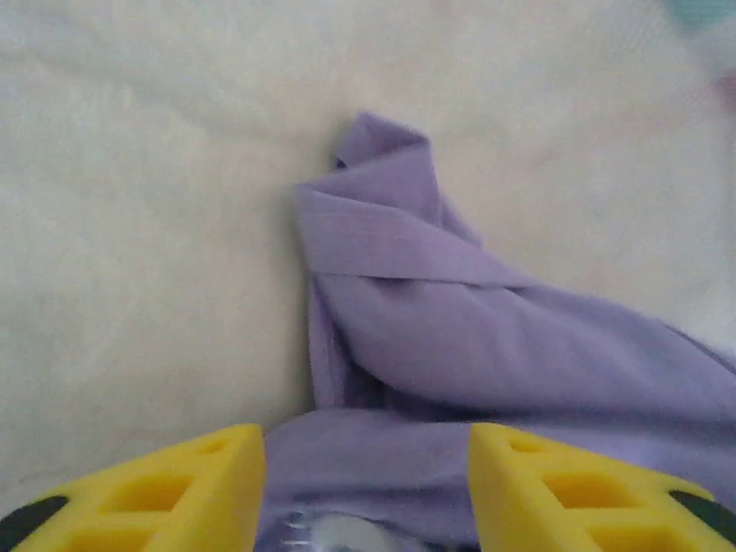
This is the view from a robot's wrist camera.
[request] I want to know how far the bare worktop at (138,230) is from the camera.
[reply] 14.1 centimeters.
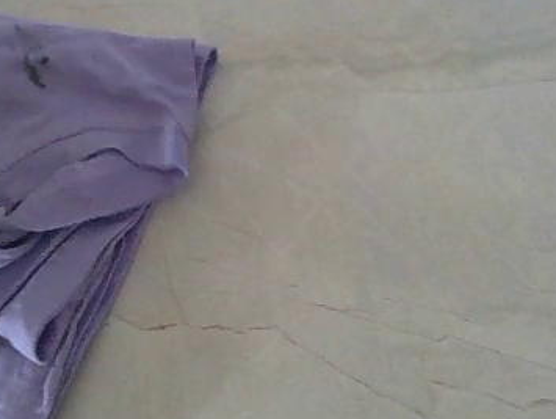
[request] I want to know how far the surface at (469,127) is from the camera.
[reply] 25.6 centimeters.
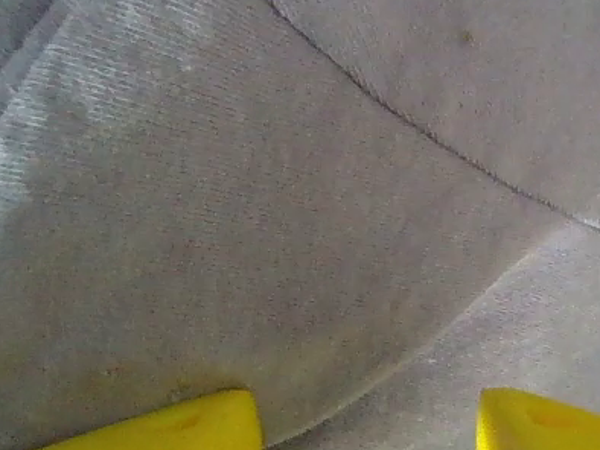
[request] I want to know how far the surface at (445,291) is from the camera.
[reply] 10.8 centimeters.
